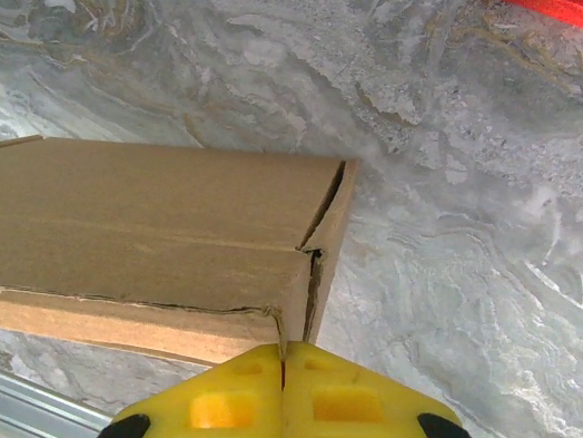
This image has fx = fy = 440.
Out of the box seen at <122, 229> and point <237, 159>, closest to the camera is the box seen at <122, 229>.
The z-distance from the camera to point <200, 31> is 24 cm.
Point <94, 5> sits 25 cm from the camera.
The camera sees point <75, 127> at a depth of 28 cm.
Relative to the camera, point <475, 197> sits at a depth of 24 cm.
